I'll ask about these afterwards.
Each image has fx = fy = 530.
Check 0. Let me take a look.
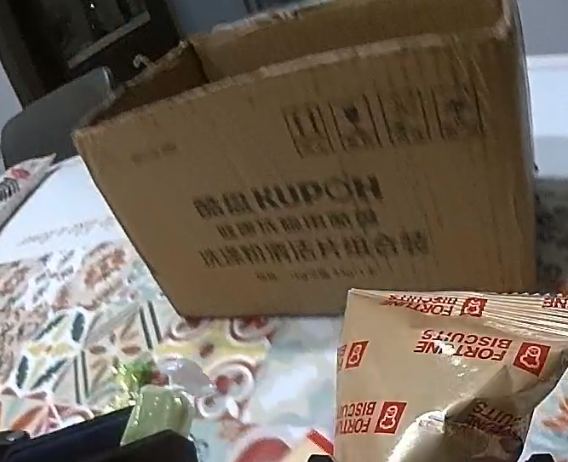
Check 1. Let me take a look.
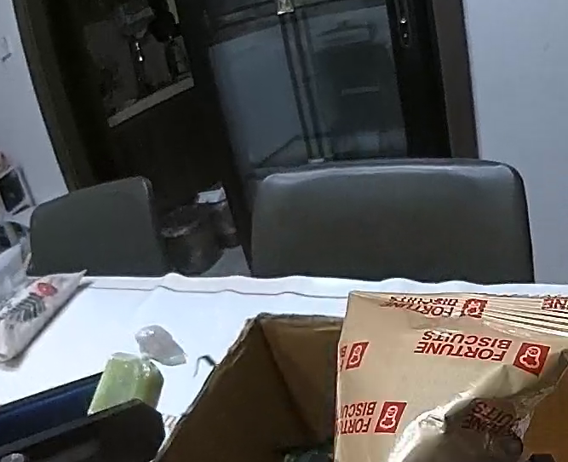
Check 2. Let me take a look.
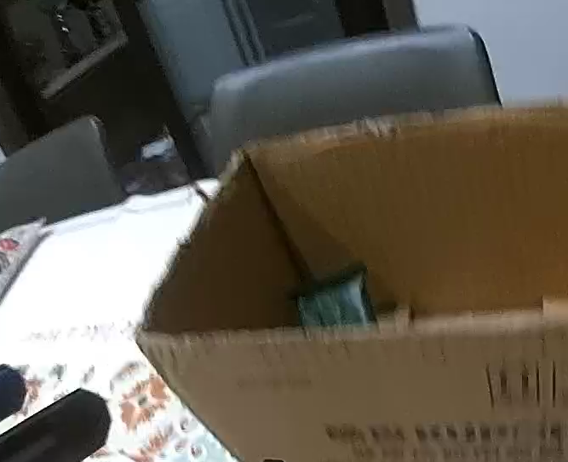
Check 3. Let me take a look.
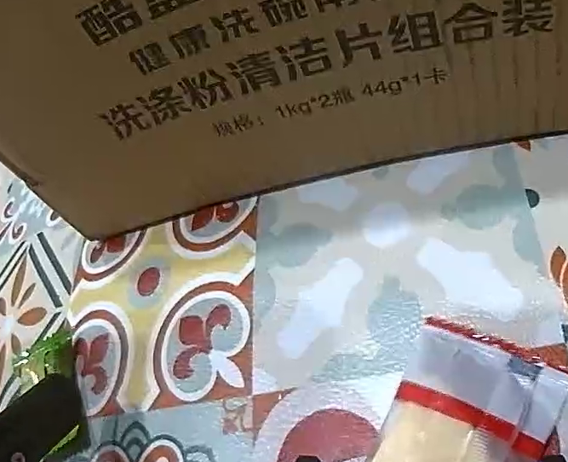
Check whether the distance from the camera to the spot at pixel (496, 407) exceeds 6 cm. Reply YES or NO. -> YES.
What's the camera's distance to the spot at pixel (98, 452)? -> 16.4 cm.
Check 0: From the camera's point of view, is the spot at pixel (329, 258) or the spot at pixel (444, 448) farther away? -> The spot at pixel (329, 258).
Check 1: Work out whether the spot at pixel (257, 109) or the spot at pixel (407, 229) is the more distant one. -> The spot at pixel (257, 109).
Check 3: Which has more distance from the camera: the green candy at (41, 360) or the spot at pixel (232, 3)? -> The green candy at (41, 360).
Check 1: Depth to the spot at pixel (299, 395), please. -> 33.9 cm.
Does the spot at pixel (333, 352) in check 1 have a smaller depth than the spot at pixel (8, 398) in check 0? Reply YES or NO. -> YES.
